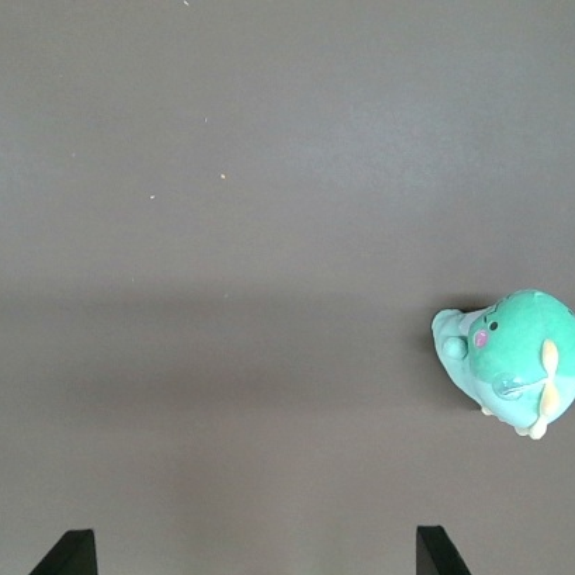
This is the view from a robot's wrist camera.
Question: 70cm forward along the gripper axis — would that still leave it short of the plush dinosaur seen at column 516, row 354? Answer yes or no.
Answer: No

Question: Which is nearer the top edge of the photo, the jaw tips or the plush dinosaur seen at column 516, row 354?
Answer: The plush dinosaur seen at column 516, row 354

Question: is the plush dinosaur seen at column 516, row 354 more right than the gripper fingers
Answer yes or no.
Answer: Yes

